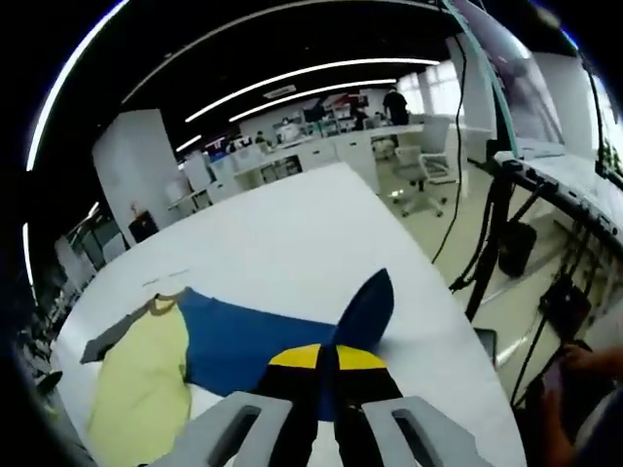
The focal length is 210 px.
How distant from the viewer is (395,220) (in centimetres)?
38.6

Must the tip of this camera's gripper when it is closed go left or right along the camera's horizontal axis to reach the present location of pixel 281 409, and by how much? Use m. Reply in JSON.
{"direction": "left", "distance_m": 0.025}

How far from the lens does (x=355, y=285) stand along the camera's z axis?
27.7 cm

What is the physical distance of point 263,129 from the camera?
16.254 ft

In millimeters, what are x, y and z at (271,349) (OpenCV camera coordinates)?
(-61, 116, 216)

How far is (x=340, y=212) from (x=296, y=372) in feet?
1.39

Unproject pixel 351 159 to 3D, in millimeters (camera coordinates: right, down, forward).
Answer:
(316, -1001, 2091)

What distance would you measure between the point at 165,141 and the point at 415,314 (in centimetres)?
399.3

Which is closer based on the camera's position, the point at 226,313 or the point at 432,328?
the point at 432,328

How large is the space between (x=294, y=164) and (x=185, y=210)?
2.85 m

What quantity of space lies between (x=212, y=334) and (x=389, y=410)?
278 millimetres

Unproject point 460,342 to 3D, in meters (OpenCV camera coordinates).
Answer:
(0.142, 0.095, 0.162)

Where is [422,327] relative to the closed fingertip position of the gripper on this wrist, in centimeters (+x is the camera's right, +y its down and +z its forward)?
(9.7, 2.8, 6.8)

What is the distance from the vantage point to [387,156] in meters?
4.01

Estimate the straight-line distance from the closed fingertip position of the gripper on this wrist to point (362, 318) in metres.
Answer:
0.02

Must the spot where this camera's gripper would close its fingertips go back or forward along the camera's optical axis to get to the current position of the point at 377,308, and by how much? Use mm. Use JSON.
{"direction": "forward", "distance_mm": 25}

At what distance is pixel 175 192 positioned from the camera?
6.903ft

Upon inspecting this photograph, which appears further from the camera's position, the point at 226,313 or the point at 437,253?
the point at 437,253

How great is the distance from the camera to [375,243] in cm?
34.2

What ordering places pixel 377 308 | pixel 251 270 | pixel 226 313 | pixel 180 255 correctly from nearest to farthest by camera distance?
pixel 377 308 < pixel 226 313 < pixel 251 270 < pixel 180 255

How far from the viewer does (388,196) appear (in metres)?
2.29

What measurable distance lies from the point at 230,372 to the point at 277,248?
26.7cm

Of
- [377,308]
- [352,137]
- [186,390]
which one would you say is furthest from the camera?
[352,137]

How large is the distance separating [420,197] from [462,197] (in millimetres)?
559

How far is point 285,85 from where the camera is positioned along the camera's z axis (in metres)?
4.19

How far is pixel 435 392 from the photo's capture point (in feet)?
0.44
